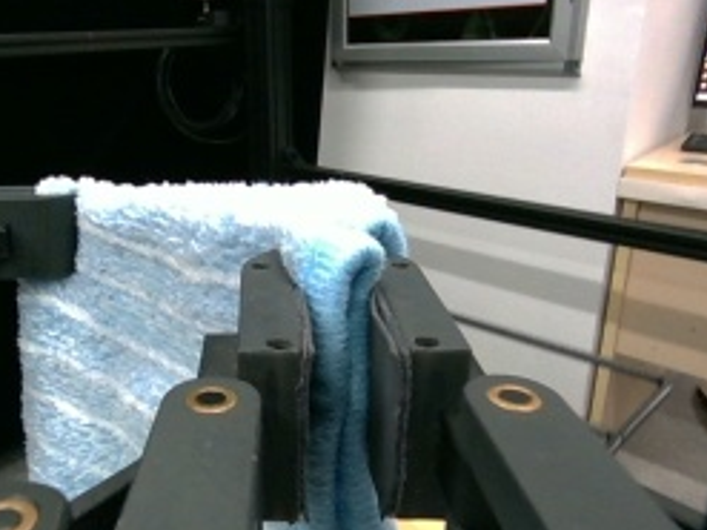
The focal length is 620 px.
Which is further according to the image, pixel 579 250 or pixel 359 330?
pixel 579 250

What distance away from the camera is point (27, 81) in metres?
1.157

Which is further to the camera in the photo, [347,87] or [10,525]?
[347,87]

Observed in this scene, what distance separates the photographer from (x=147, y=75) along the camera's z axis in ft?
4.485

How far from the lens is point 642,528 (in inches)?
2.07

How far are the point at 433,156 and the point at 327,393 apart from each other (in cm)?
149.4

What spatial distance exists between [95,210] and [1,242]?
0.028 meters

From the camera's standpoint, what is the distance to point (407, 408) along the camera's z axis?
7.8cm

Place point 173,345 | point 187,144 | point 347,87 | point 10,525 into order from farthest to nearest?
point 347,87 > point 187,144 > point 173,345 > point 10,525

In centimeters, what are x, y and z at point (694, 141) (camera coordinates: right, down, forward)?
(70.8, -26.0, 140.7)

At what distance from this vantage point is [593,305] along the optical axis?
1.414 m

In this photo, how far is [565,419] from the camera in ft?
0.225

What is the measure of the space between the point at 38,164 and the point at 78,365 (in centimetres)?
123.3

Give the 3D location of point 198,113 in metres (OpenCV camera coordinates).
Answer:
(-0.379, -0.371, 1.478)

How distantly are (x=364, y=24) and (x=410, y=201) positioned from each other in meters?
0.535

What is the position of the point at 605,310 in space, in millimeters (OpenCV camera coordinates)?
(536, 98, 1427)

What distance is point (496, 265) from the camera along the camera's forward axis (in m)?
1.539

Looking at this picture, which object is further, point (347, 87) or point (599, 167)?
point (347, 87)

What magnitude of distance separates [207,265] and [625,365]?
4.858 feet

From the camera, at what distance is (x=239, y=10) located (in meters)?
1.389

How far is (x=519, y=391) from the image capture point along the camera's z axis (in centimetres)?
7.4

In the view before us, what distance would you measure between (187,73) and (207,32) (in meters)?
0.121

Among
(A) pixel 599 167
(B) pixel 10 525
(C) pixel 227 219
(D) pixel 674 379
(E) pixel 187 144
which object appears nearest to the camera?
(B) pixel 10 525
